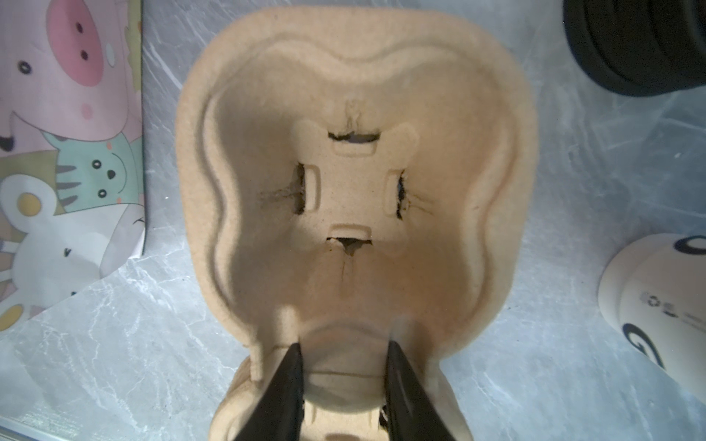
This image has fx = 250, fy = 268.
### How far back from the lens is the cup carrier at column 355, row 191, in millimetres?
~115 mm

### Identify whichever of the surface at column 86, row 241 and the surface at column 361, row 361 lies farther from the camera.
the surface at column 86, row 241

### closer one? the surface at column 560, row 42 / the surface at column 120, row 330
the surface at column 560, row 42

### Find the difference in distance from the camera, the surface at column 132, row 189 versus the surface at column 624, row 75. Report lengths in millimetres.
~25 mm

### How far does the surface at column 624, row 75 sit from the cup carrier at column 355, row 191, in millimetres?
~130 mm

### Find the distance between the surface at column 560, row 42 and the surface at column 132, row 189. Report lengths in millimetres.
~232 mm

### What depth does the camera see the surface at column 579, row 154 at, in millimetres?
~131 mm

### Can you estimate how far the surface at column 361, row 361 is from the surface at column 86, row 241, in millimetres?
~141 mm

